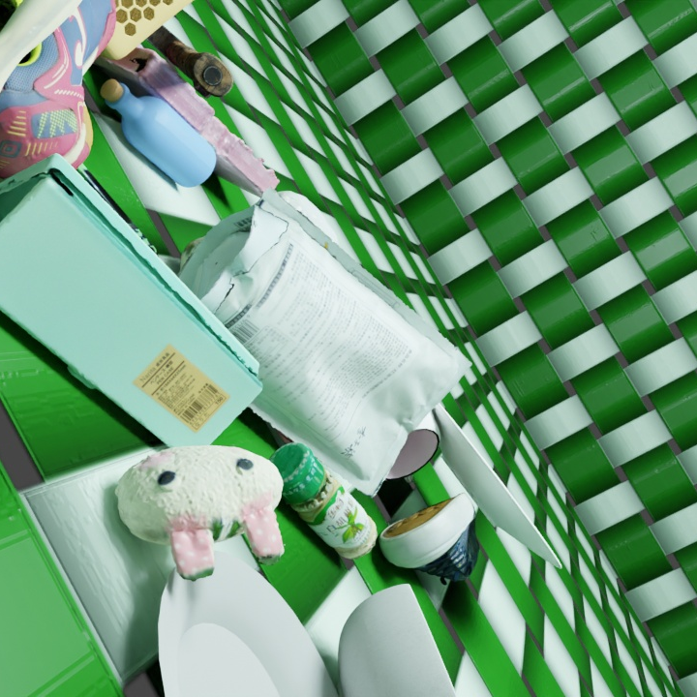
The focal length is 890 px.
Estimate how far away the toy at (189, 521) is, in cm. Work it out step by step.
Edge pixels: (115, 494), (282, 494)
True size ≈ 8.8 cm
Apparent size = 282 − 115 = 167 px
Depth = focal length × true size / apparent size = 890 × 8.8 / 167 = 46.9 cm
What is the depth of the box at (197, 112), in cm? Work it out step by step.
Edge pixels: (124, 56), (273, 190)
True size ≈ 20.3 cm
Apparent size = √((273 − 124)² + (190 − 56)²) = 200 px
Depth = focal length × true size / apparent size = 890 × 20.3 / 200 = 90.3 cm
